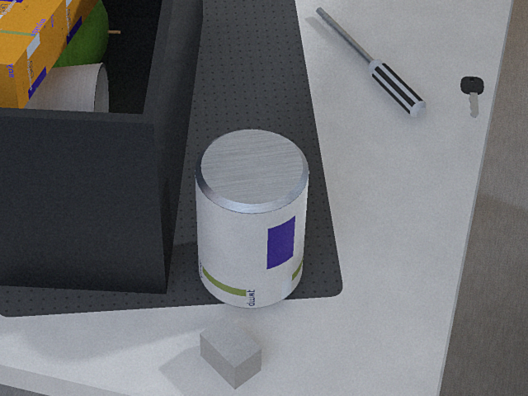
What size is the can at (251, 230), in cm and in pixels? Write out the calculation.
Actual size ≈ 12.6 cm
Edges: (251, 129), (251, 308)
Apparent size = 308 - 129 = 179 px
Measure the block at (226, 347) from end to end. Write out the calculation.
Actual size ≈ 4.4 cm
Edges: (207, 328), (254, 375)
Apparent size = √((254 - 207)² + (375 - 328)²) = 66 px
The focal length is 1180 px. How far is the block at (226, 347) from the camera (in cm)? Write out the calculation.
Depth = focal length × actual size / apparent size = 1180 × 4.4 / 66 = 78.7 cm
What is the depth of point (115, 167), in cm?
73.6
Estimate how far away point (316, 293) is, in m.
0.835
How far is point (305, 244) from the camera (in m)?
0.864
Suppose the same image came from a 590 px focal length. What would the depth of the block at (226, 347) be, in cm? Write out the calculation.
Depth = focal length × actual size / apparent size = 590 × 4.4 / 66 = 39.3 cm
